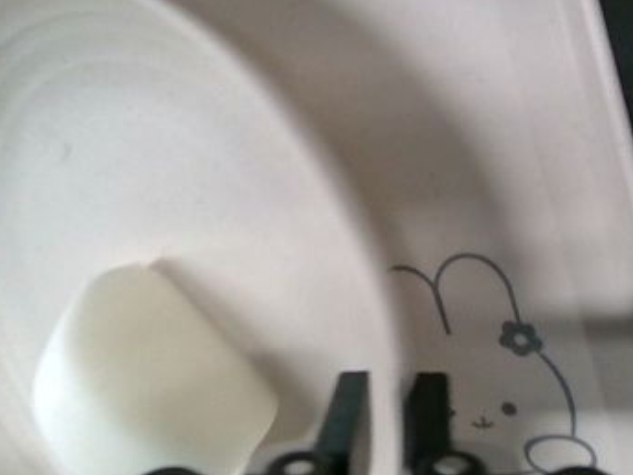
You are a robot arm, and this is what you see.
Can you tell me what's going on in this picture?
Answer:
A close-up from above shows a smooth, pale, rounded item in a round white dish, which sits on a light surface with a cartoon bunny drawn on it, while dark gripper fingers reach in from below.
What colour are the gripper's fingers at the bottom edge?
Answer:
Black
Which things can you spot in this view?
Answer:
A pale rounded item, a round white dish, a light tray-like surface with a bunny drawing, and two gripper fingers.
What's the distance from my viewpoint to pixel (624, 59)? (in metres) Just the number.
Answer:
0.143
